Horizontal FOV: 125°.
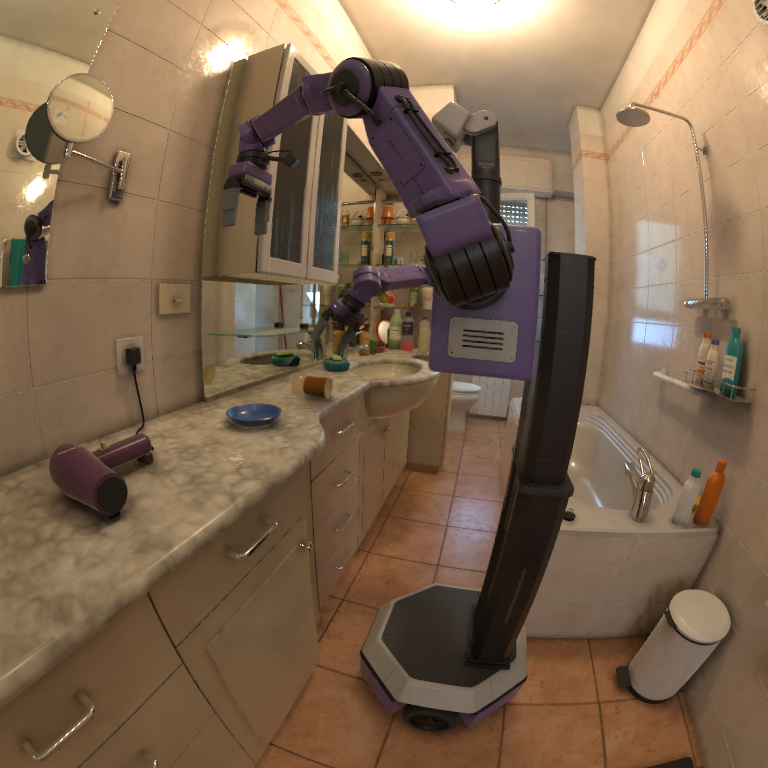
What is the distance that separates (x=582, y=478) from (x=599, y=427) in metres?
0.363

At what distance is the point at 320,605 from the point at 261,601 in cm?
66.6

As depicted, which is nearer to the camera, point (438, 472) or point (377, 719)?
point (377, 719)

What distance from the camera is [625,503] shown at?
4.649 feet

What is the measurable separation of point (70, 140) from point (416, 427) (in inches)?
91.60

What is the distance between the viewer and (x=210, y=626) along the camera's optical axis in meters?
0.420

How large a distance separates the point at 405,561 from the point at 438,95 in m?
3.129

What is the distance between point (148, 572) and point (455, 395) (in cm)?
299.3

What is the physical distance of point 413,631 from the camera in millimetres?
851

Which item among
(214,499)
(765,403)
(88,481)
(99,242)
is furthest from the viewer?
(765,403)

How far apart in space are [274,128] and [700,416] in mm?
1685

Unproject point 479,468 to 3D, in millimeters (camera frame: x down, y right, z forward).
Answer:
(640, 724, 2542)

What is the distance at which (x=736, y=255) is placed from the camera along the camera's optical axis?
74.9 centimetres

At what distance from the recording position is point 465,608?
3.082 feet

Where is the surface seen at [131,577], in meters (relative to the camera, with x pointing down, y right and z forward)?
(0.211, -0.275, 0.271)

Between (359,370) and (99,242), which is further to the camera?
(359,370)

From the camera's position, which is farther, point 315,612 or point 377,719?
point 315,612

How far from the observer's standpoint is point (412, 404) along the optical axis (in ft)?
4.951

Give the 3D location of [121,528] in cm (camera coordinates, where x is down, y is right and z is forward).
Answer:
(19.1, -34.7, 34.6)

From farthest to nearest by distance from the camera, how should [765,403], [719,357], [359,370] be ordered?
[359,370], [719,357], [765,403]

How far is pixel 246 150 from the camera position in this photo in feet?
1.814

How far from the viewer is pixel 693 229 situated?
1.021 m

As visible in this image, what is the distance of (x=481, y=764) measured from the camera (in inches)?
20.89
